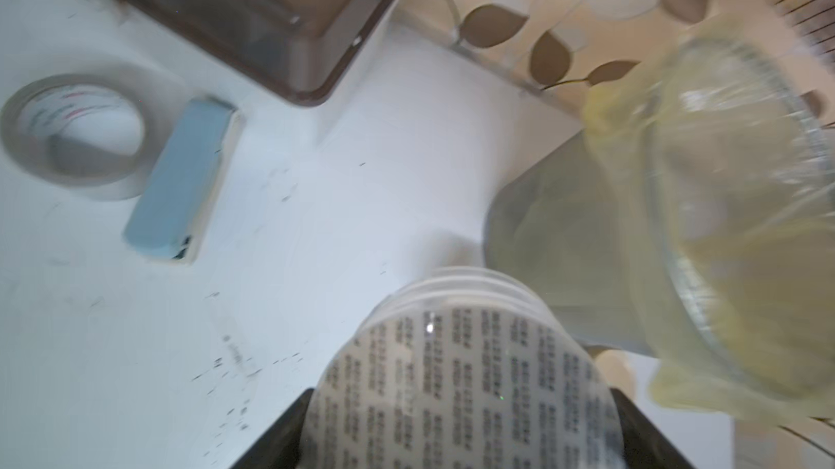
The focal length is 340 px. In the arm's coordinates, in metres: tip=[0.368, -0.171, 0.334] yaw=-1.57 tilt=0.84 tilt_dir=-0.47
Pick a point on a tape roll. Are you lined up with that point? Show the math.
Tape roll: at (75, 131)
Spot straight below the gripper: (463, 407)
Error right in the image ≈ -0.237 m
Error up in the image ≈ 0.177 m
Image right, in the arm's axes = (cos(yaw), sin(yaw)) = (cos(-1.57), sin(-1.57)) = (0.001, -1.000)
Image up, in the arm's axes = (-sin(yaw), cos(yaw)) = (1.000, 0.001)
Move = error right * image right + error up * image up = -0.237 * (0.001, -1.000) + 0.177 * (1.000, 0.001) = (0.177, 0.237) m
Target = tip + move = (0.368, -0.171) + (0.177, 0.237) = (0.545, 0.066) m
Distance to move = sqrt(0.177^2 + 0.237^2) = 0.296 m
Lined up (within 0.02 m)? 0.296 >= 0.02, so no
